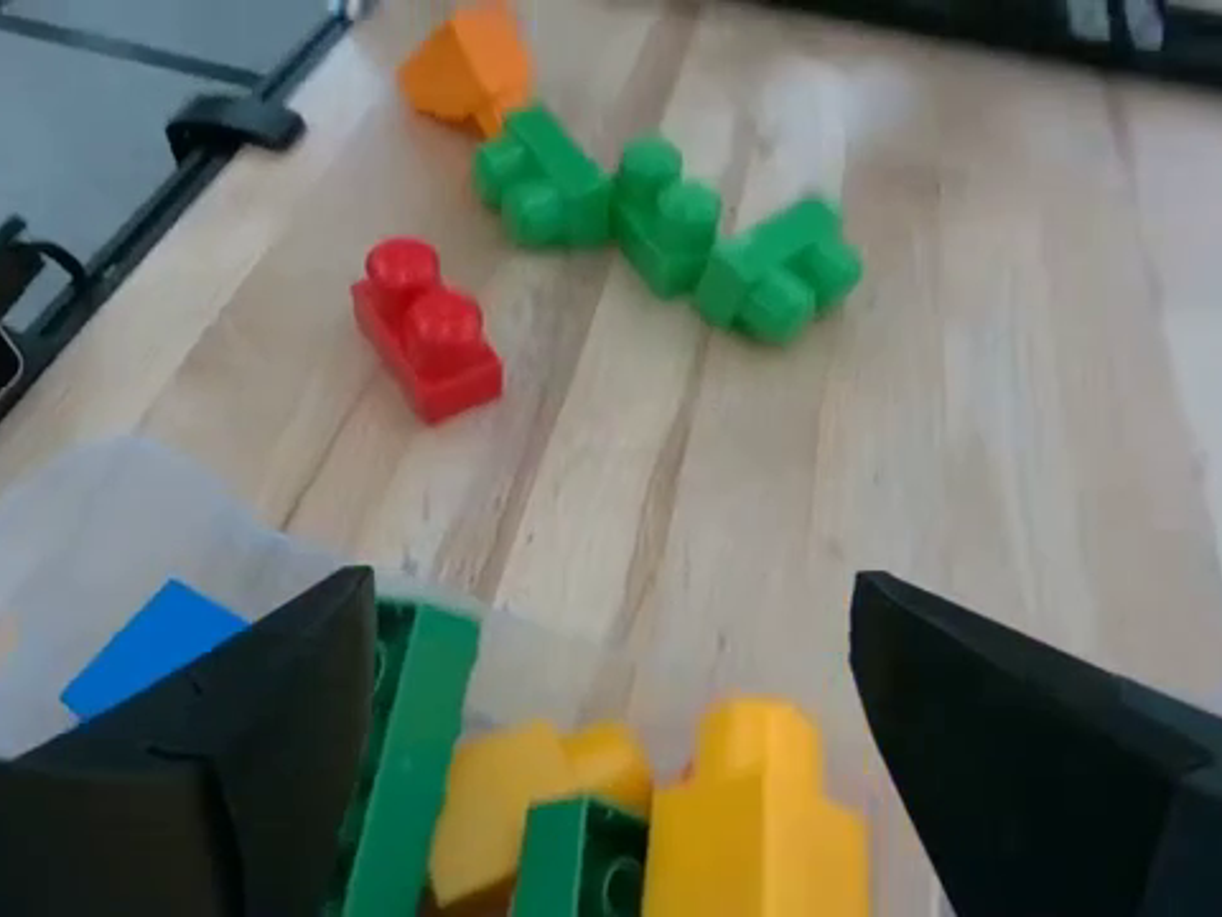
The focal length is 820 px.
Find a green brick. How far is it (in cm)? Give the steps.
Position in the image: (584, 841)
Opposite edges: (522, 853), (643, 867)
Apparent size = sqrt((643 - 522)^2 + (867 - 853)^2) = 122 px
Real size ≈ 2.4 cm
Depth = focal length * real size / apparent size = 820 * 2.4 / 122 = 16.1 cm
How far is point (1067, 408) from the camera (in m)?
0.316
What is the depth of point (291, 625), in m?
0.086
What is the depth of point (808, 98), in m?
0.439
